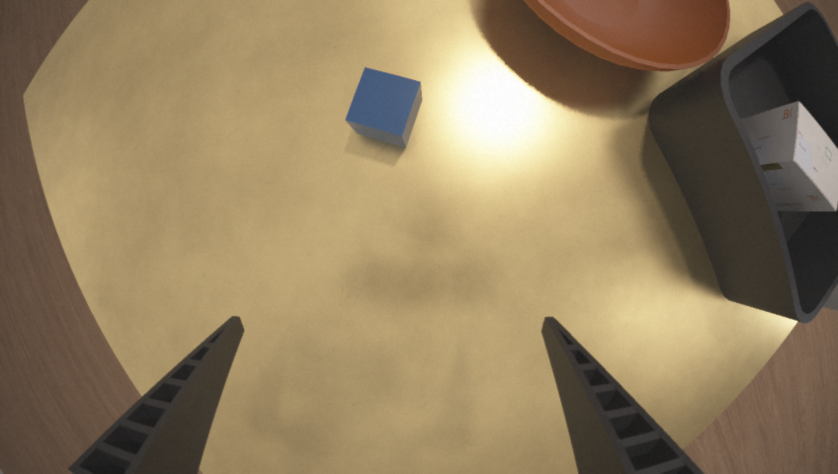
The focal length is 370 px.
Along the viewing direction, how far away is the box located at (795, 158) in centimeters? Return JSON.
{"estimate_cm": 14.2}
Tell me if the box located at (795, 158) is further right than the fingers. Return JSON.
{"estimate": true}
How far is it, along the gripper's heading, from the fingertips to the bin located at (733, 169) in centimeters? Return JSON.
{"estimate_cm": 6.0}
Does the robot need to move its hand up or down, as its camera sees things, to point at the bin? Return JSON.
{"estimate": "up"}
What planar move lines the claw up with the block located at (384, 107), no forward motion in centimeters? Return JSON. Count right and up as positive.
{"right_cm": -0.7, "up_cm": 5.7}
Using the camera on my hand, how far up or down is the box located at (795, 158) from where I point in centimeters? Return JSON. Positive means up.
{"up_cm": 6.1}
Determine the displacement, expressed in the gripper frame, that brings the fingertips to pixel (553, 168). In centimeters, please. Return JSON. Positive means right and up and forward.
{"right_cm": 9.6, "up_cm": 1.9, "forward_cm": 12.0}
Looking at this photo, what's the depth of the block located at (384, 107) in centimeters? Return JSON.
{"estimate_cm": 18.8}
